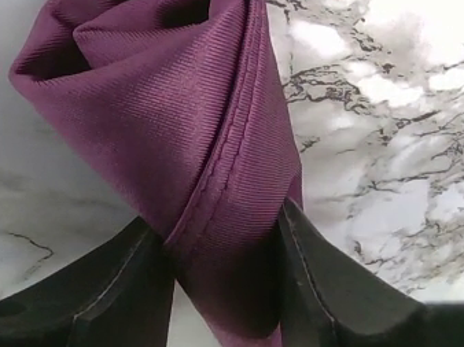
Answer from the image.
Q1. Are my fingertips within 130 mm of the cloth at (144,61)?
A1. Yes.

